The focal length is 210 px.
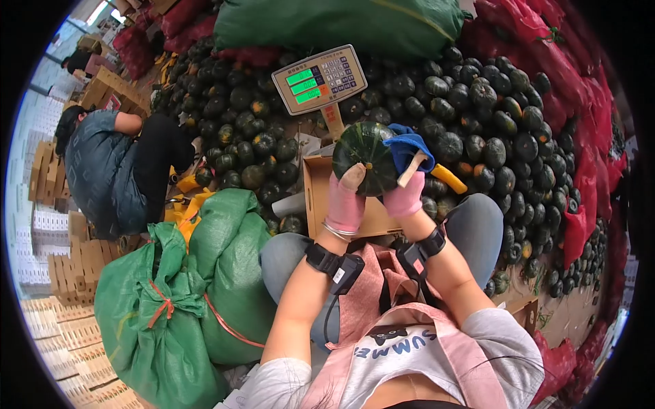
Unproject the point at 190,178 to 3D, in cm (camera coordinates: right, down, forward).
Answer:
(-63.9, -14.1, 85.8)

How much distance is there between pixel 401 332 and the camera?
26.3 cm

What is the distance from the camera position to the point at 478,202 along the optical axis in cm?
37.4

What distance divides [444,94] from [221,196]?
846 mm

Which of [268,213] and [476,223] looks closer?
[476,223]

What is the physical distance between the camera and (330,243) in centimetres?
32.0

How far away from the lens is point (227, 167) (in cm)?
76.0

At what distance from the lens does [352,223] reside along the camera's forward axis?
311 mm

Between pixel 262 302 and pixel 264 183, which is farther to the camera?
pixel 264 183

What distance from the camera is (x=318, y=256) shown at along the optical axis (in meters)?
0.319

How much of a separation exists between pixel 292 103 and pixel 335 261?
16.55 inches

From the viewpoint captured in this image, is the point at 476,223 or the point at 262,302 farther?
the point at 262,302

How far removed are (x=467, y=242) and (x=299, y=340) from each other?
0.381 meters

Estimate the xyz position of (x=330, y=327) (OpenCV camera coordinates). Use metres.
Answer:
(0.016, 0.251, 0.384)

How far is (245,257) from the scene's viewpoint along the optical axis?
0.546m

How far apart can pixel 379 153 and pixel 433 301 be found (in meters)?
0.360

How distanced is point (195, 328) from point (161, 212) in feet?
1.861

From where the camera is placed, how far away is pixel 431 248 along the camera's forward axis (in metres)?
0.299

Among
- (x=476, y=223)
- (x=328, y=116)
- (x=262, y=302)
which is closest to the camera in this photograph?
(x=476, y=223)

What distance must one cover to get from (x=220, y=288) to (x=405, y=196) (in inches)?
19.55

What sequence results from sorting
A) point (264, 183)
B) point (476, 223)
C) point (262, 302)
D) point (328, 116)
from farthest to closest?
point (264, 183)
point (328, 116)
point (262, 302)
point (476, 223)

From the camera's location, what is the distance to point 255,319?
1.617 ft

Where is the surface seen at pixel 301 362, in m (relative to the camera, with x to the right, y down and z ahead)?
(-0.029, 0.211, 0.225)
